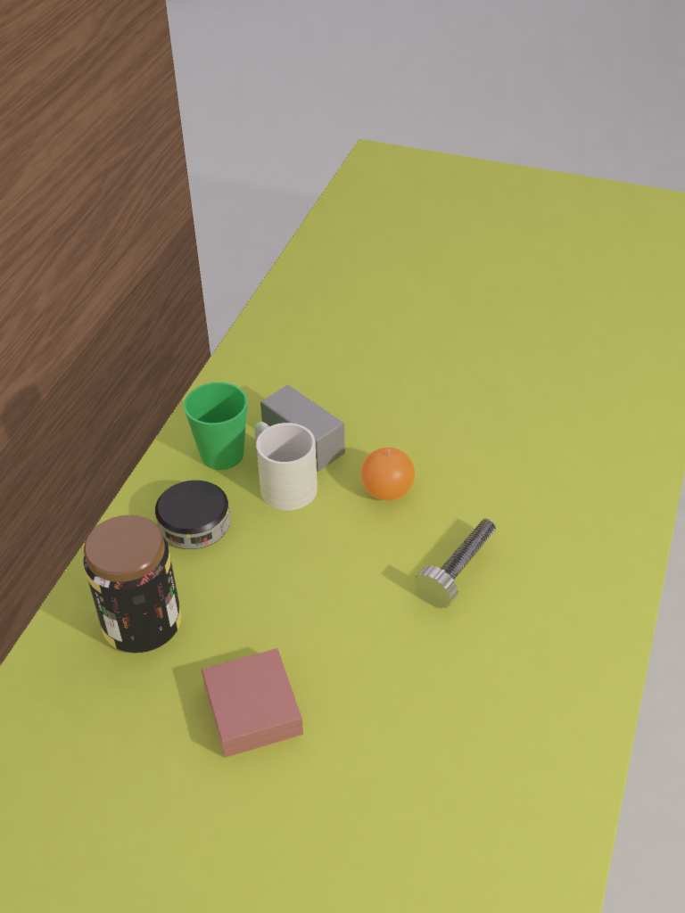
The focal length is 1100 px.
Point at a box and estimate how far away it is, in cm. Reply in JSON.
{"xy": [251, 703], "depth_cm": 109.2}
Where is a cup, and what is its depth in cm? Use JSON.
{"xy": [218, 437], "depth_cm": 131.6}
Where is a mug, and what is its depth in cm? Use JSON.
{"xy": [286, 477], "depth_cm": 127.7}
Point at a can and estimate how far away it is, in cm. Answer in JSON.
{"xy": [193, 514], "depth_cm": 126.6}
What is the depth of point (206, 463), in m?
1.365
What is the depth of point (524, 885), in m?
0.990
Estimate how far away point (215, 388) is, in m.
1.352
